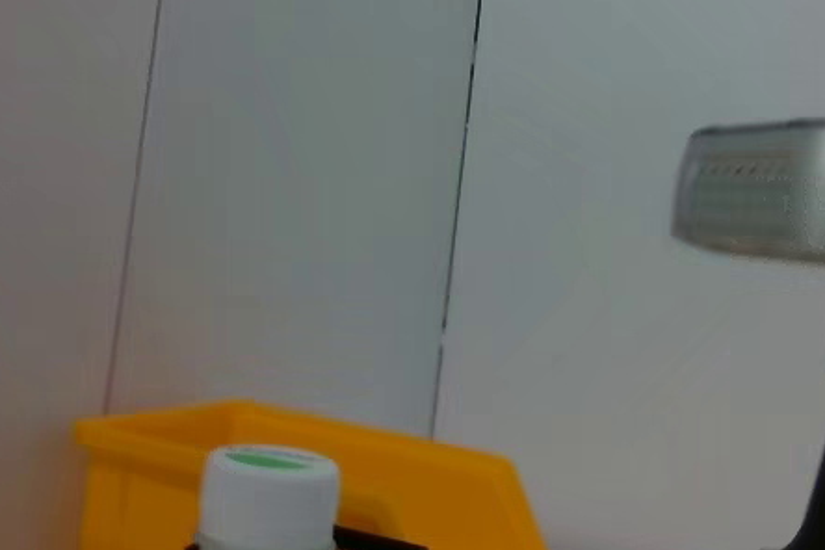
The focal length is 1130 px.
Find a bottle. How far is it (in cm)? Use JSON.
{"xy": [268, 498], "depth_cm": 24.6}
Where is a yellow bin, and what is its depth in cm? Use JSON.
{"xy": [454, 500], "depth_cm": 60.5}
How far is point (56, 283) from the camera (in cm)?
58.2
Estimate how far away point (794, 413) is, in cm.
83.6
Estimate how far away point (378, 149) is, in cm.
85.7
